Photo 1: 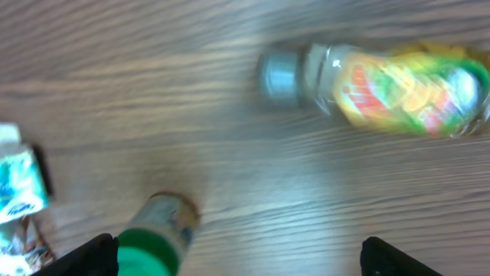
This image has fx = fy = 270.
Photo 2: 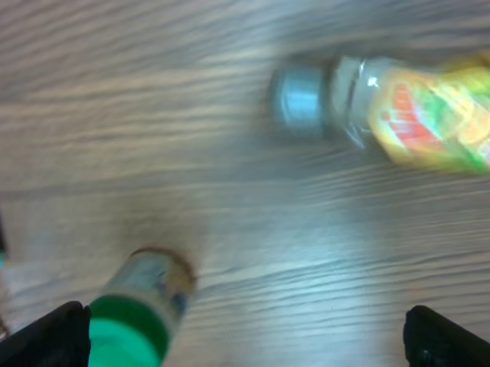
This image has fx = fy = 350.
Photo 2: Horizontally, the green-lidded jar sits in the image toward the left.
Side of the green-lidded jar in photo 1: left.
